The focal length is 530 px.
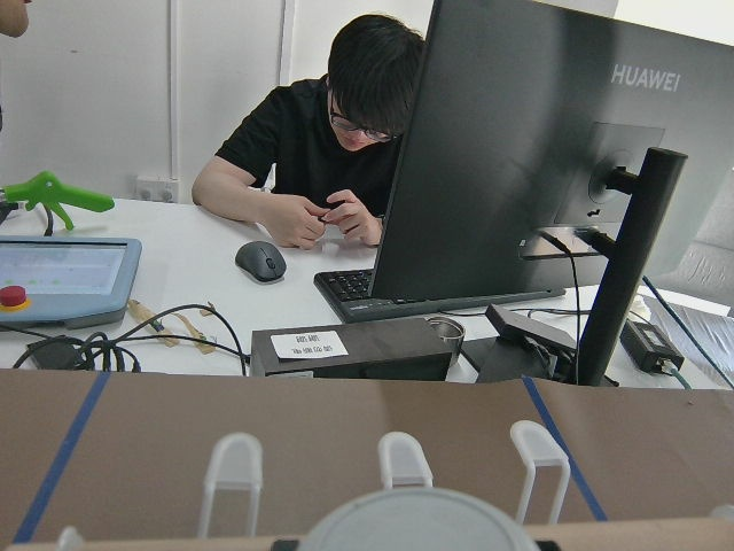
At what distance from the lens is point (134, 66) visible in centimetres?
206.1

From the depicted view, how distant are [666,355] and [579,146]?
14.95 inches

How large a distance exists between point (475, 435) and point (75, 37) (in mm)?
2194

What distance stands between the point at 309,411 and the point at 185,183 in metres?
2.05

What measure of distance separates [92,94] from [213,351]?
6.057 feet

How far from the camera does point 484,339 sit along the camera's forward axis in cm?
79.3

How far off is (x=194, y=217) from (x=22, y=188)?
0.30 m

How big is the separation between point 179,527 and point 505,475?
247mm

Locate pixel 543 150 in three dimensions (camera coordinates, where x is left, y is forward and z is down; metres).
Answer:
(-0.183, 0.557, -0.129)

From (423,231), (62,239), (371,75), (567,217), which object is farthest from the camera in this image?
(371,75)

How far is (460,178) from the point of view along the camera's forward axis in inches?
21.13

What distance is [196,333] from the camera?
0.70 m

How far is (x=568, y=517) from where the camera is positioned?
0.40m

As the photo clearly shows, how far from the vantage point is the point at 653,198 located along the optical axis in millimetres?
554

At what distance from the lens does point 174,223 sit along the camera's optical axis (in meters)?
1.01

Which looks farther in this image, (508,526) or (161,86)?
(161,86)

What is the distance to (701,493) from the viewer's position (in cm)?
44.1

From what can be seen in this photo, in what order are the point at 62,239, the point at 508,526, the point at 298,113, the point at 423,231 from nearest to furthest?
the point at 508,526 < the point at 423,231 < the point at 62,239 < the point at 298,113

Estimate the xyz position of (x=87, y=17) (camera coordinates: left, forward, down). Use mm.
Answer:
(1045, 1966, -953)

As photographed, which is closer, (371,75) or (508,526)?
(508,526)

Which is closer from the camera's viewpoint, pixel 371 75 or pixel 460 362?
pixel 460 362

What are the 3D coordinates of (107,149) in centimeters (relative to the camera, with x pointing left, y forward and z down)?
(107.7, 218.7, -51.1)

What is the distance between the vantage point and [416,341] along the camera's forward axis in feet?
2.14
